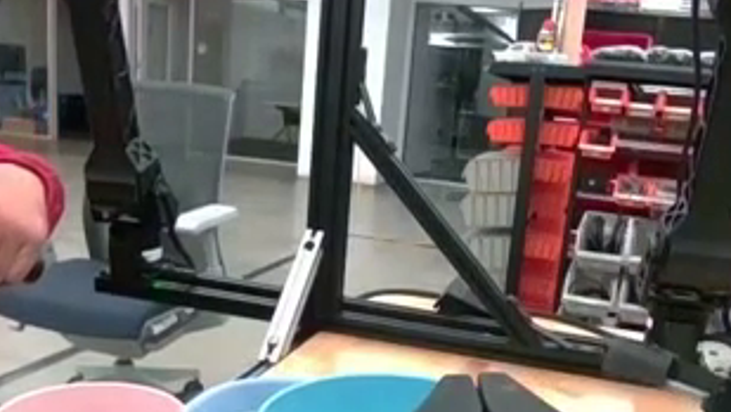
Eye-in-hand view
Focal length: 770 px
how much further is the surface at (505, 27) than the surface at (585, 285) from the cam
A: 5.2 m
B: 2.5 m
B
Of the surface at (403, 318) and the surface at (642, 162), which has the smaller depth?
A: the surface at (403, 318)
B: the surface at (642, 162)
A
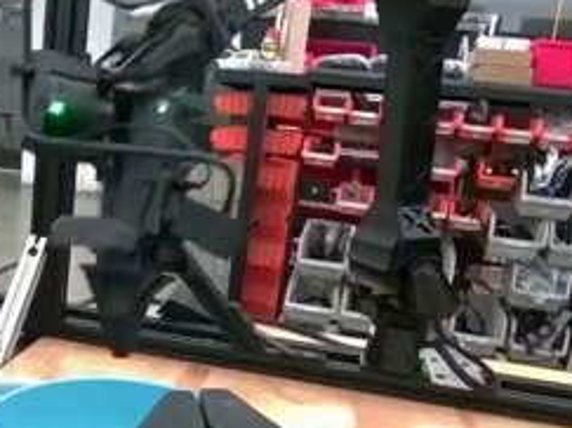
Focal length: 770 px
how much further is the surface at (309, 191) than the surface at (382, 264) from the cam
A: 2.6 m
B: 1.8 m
B
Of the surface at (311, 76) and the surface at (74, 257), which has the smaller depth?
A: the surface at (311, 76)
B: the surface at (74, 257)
B
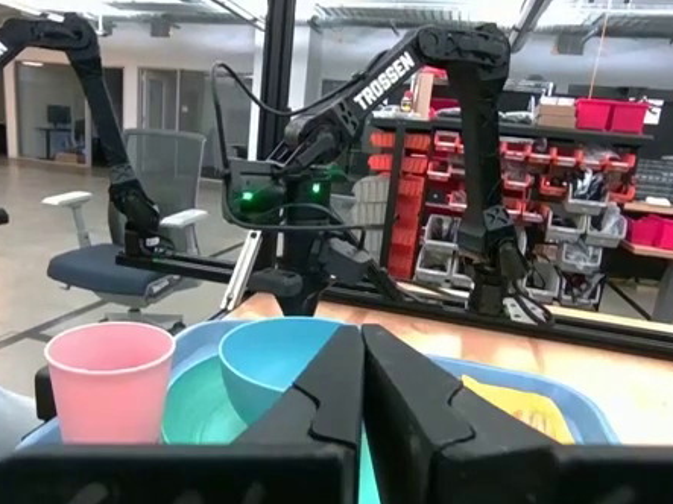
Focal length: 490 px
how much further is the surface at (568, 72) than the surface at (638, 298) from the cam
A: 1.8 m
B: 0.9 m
B
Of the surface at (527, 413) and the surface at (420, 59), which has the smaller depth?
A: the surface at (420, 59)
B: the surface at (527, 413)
B
